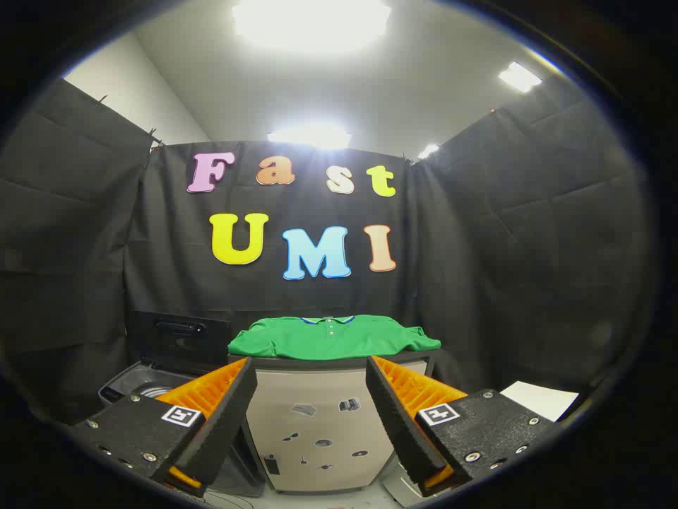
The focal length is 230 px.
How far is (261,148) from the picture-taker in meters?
1.307

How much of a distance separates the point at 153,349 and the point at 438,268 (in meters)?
1.261

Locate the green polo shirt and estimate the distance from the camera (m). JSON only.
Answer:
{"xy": [332, 337], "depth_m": 0.446}

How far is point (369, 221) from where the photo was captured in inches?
50.51

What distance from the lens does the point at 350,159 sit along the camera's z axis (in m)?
1.384

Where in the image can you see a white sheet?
(539, 399)

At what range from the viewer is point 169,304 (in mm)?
917

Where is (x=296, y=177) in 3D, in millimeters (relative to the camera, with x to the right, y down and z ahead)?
(-249, -539, 1312)

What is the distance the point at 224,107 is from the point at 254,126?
1.698 ft

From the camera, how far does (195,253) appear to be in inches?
41.60

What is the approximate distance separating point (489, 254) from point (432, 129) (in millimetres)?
2492

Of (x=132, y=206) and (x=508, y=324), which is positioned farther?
(x=132, y=206)

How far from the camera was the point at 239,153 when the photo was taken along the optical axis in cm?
126.0

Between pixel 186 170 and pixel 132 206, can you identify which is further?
pixel 186 170

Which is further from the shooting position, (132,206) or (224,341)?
(132,206)

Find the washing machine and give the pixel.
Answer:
(140, 387)

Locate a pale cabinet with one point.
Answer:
[320, 431]

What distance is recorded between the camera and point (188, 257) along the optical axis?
3.393ft

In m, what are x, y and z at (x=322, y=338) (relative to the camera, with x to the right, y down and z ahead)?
(-0.031, 0.194, 0.440)

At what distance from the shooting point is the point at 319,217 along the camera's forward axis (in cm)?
126.3

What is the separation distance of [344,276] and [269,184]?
74.7cm
